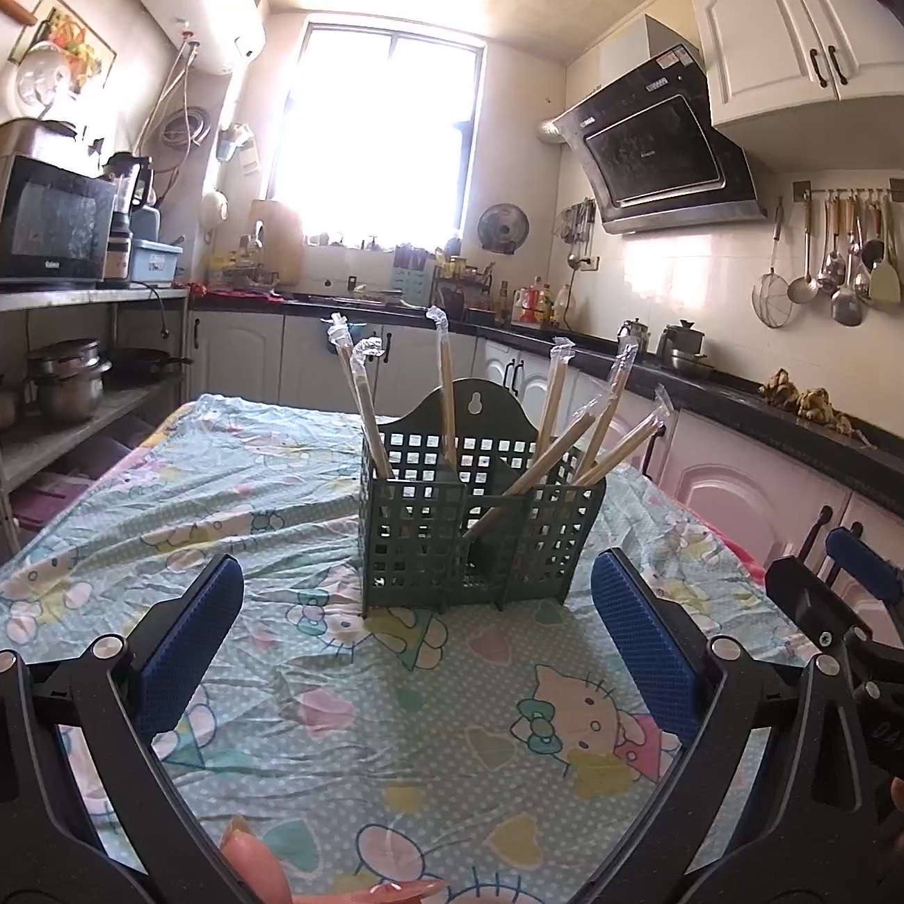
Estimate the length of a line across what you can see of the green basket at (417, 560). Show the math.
Physical size ~ 17.4 cm
Edge pixels: (476, 379), (485, 602)
Apparent size = sqrt((485 - 476)**2 + (602 - 379)**2) = 223 px
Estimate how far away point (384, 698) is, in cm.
21.7
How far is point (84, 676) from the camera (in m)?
0.050
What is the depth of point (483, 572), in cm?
30.8
